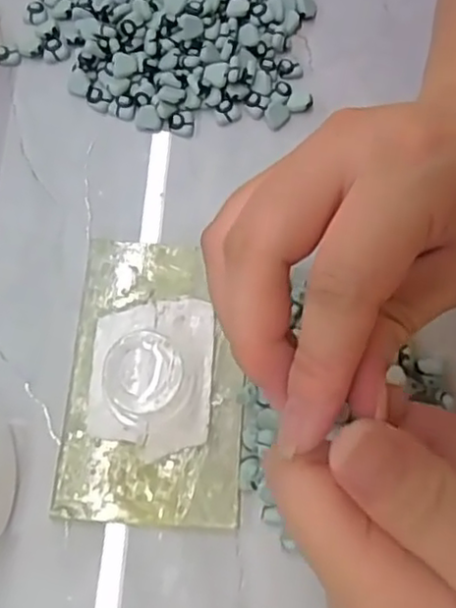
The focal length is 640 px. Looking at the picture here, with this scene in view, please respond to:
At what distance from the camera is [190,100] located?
0.286 metres

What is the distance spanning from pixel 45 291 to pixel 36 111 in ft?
0.286

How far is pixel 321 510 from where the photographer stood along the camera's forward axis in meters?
0.169

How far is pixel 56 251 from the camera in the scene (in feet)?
0.931

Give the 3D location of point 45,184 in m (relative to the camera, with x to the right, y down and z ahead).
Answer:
(-0.084, -0.057, 0.288)

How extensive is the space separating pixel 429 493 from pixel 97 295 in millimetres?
159

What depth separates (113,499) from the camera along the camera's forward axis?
26.1 cm

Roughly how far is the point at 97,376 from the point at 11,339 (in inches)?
1.67

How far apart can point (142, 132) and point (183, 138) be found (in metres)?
0.019

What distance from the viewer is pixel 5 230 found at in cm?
28.4

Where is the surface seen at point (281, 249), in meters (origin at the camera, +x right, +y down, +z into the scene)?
(0.013, -0.015, 0.160)

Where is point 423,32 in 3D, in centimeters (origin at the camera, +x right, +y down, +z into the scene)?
(9.8, -13.7, 29.9)

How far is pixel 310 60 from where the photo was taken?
0.299 m

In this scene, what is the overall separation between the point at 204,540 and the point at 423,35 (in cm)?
24.6

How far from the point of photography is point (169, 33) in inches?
11.21

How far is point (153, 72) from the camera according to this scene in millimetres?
291

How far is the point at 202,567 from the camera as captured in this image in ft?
0.860
